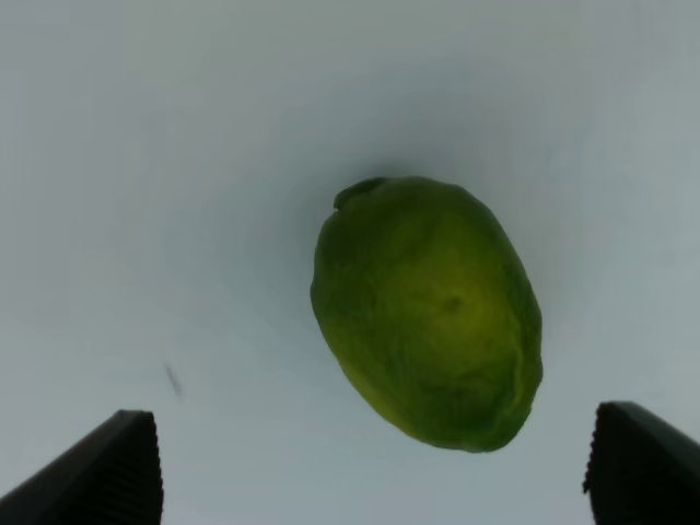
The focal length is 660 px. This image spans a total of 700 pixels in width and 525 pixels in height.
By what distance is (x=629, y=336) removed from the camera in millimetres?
222

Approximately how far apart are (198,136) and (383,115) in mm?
61

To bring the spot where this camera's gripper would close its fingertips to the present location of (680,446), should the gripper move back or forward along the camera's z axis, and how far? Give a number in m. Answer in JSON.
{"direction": "back", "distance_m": 0.023}

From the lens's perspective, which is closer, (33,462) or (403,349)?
(403,349)

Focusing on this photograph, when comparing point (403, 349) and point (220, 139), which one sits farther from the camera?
point (220, 139)

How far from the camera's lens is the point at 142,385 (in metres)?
0.234

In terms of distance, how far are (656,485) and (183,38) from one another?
0.186m

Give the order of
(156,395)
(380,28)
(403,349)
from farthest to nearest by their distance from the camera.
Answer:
1. (156,395)
2. (380,28)
3. (403,349)

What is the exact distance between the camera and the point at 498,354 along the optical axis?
17.1cm

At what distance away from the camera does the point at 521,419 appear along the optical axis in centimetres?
18.0

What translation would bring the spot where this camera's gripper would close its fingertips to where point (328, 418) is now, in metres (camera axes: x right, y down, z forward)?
(-0.013, 0.022, 0.107)

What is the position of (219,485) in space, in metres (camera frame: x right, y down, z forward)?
(-0.049, 0.077, 0.237)

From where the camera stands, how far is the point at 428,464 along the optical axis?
23.2cm

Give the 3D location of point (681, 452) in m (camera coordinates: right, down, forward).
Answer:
(0.048, 0.027, 0.099)

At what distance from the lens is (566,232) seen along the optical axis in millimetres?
217

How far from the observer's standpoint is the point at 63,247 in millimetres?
228

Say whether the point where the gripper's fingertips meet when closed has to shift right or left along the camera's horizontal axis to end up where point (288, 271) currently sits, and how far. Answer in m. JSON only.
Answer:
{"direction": "left", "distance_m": 0.026}

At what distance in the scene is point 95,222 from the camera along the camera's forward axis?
22.6 centimetres

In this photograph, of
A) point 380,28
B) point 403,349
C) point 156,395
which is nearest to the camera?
point 403,349

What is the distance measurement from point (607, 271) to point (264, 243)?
114 millimetres

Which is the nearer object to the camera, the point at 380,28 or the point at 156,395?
the point at 380,28

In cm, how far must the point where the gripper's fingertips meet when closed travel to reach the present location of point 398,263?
5.6

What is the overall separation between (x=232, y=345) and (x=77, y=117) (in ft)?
0.300

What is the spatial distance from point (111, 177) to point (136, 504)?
0.462 ft

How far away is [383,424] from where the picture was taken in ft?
0.754

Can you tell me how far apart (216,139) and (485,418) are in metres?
0.123

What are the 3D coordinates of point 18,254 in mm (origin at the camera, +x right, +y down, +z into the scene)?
(-116, -5, 229)
